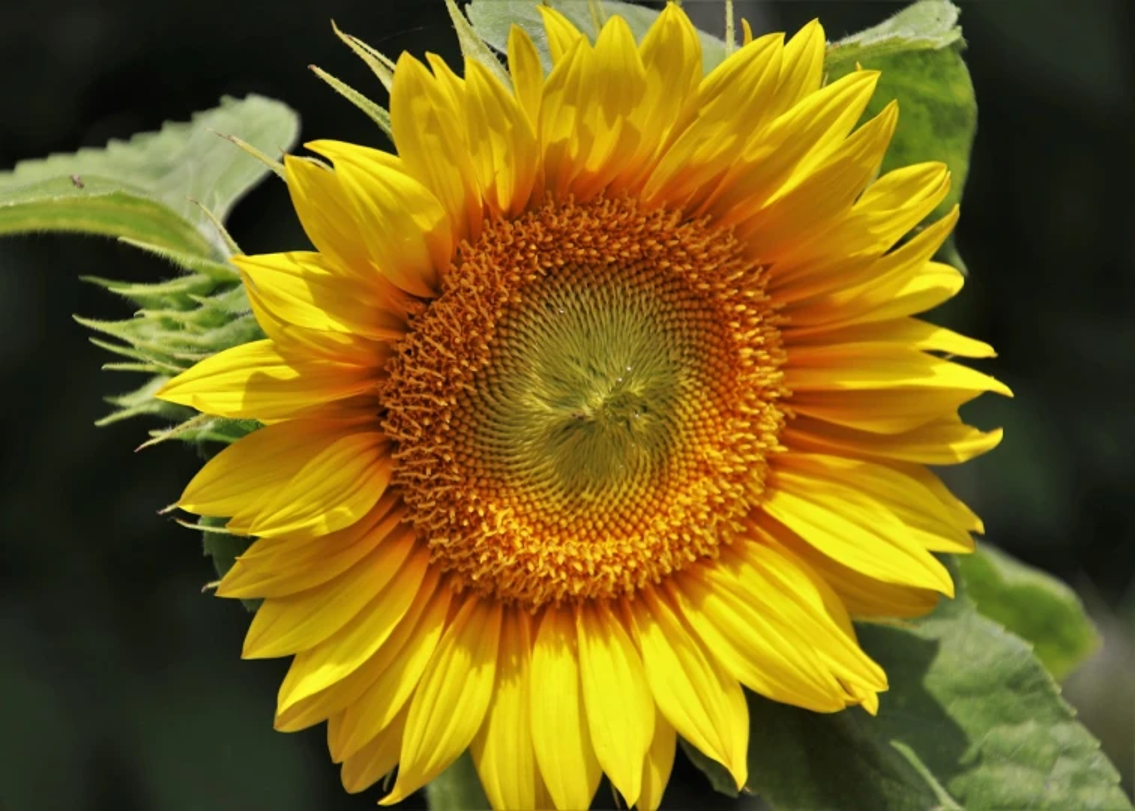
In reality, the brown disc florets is 9.5 cm wide.
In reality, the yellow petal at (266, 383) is 1.4 cm wide.
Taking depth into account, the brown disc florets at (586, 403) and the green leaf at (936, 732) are 11.0 cm apart.
